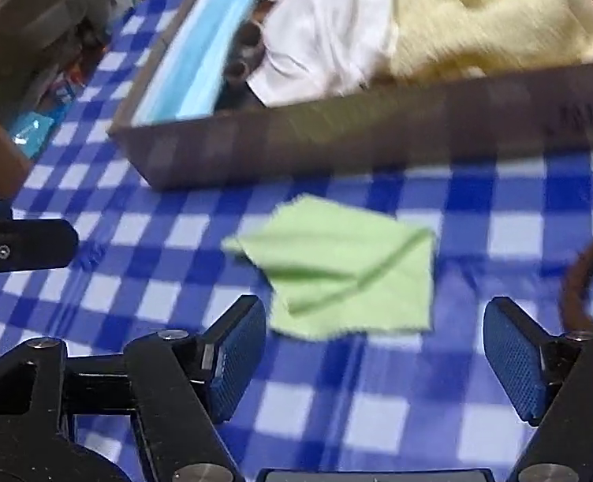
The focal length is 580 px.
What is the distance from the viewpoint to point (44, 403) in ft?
0.24

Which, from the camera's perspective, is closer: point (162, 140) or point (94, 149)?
point (162, 140)

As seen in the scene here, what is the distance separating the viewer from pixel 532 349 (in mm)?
95

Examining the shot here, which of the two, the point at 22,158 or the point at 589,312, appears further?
the point at 22,158

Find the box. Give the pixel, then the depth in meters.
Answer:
(377, 135), 0.336 meters

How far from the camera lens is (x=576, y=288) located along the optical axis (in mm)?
255

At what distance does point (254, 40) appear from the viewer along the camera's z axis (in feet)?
1.45

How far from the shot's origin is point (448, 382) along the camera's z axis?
269mm

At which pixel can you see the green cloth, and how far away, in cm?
(345, 269), 31.4 cm

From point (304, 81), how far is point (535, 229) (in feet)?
0.58

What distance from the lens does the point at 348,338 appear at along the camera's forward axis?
30.5cm

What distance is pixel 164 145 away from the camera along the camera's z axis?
15.29 inches

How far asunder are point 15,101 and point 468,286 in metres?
1.15

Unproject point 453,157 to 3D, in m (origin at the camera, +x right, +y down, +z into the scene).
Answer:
(0.093, -0.049, 0.339)

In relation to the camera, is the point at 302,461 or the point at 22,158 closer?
the point at 302,461

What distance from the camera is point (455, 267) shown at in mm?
302

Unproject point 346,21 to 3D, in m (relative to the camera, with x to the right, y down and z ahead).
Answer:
(0.031, -0.141, 0.363)

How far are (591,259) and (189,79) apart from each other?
328mm

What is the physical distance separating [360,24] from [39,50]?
1.07m
